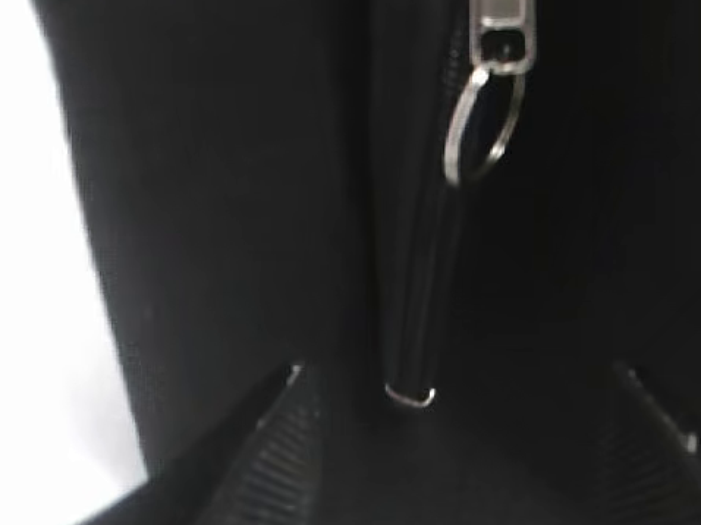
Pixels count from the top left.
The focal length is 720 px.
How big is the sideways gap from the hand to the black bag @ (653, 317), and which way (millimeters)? My estimate is 32 mm right.
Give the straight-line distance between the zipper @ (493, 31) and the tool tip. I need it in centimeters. It's 7 cm.
